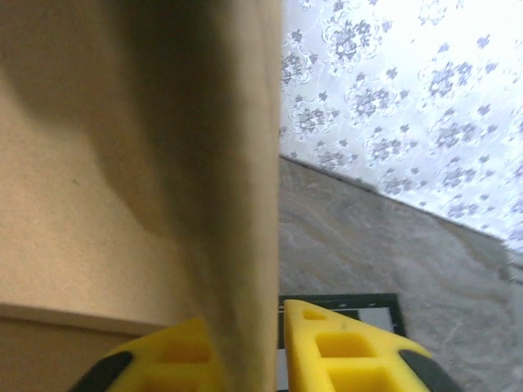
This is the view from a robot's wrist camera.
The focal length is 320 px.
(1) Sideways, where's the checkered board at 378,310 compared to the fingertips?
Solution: right: 14.6 centimetres
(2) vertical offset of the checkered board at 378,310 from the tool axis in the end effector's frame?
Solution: down: 22.9 centimetres
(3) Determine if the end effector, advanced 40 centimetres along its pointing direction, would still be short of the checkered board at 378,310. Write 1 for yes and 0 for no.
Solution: 0
